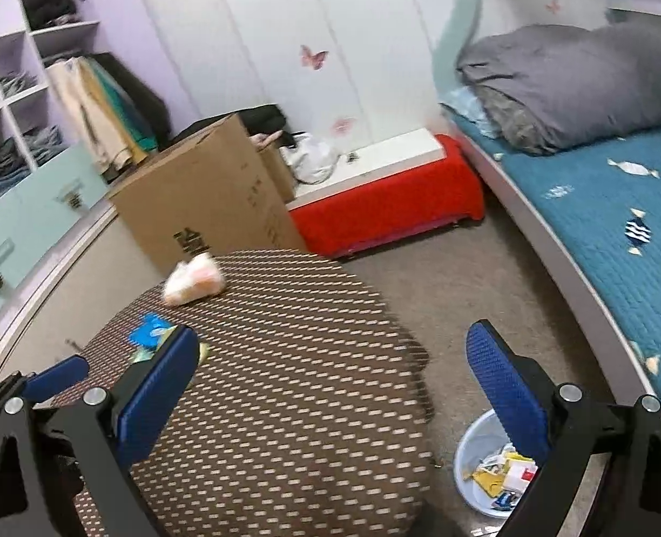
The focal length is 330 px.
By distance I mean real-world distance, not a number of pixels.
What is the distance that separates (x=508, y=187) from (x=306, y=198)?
0.790 metres

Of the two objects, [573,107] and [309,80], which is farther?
[309,80]

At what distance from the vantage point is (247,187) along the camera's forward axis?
3.340ft

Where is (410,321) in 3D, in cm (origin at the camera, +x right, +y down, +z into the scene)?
(28.4, 19.3, 115.7)

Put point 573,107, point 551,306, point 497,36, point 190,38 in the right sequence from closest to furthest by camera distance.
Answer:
point 573,107 < point 551,306 < point 497,36 < point 190,38

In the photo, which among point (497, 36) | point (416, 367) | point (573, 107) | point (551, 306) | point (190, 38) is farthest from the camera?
point (190, 38)

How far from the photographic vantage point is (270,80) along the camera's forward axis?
4.330ft

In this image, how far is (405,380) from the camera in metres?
0.240

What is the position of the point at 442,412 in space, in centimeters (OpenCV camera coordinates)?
(31.8, 42.3, 86.0)

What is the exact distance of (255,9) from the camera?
1099 mm

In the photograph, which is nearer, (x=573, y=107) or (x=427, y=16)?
(x=573, y=107)

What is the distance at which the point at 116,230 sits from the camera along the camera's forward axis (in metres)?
0.970

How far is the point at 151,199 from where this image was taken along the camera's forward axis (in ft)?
3.043

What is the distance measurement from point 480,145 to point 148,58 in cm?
150.4

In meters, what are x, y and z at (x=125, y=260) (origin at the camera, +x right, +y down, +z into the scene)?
(-0.707, -0.011, 0.991)

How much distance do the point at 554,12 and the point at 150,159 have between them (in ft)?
6.457

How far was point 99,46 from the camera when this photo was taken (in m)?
1.053

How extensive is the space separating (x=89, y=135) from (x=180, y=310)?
0.978 metres

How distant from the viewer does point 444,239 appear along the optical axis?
1.392m

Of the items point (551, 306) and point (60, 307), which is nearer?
point (60, 307)

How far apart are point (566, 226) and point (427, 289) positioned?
0.659 meters

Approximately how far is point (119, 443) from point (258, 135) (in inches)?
51.62

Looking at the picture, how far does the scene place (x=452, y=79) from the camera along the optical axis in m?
1.232
